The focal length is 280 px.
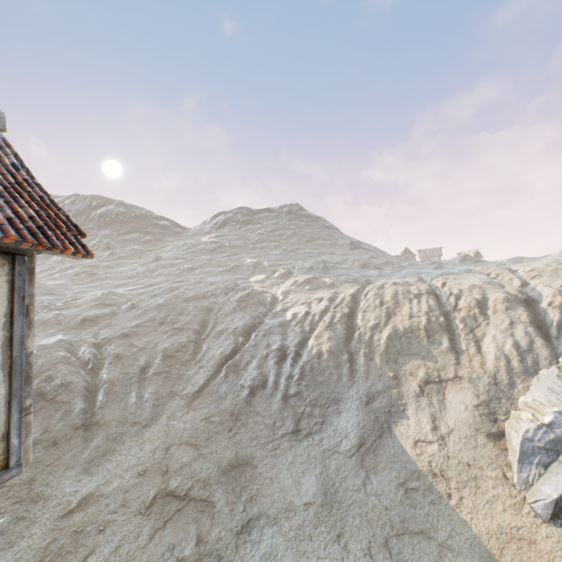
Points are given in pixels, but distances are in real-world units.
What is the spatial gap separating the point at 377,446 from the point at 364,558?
5980 mm

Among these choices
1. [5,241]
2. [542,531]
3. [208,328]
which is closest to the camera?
[5,241]

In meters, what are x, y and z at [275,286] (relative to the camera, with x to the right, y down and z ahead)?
(-0.95, 0.95, 46.75)

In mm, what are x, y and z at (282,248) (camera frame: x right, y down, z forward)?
(359, -8733, 76562)

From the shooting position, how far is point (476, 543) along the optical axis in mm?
11539

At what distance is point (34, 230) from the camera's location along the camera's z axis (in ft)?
12.4

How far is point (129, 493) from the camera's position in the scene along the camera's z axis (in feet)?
49.1

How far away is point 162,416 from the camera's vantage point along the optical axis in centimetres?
2055

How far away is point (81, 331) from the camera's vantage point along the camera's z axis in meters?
30.8

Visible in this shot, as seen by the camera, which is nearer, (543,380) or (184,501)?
(184,501)

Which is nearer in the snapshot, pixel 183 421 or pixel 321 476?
pixel 321 476

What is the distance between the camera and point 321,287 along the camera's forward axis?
44.3 m

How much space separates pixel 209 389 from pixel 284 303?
17710 millimetres

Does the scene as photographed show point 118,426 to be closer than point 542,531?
No

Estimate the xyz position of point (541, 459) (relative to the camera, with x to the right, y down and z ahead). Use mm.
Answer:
(12776, 8769, 13789)

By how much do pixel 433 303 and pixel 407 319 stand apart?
13.3 ft

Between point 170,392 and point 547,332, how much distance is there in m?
31.3

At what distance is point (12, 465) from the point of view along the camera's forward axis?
3.59 metres

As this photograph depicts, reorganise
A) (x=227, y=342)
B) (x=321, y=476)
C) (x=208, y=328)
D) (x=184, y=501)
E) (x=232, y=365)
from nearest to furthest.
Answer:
(x=184, y=501) → (x=321, y=476) → (x=232, y=365) → (x=227, y=342) → (x=208, y=328)

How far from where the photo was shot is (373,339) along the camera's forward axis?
27.0 metres

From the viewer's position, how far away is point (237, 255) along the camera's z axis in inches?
2783

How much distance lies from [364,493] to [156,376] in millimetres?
18138

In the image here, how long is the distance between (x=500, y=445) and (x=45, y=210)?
21.8 meters
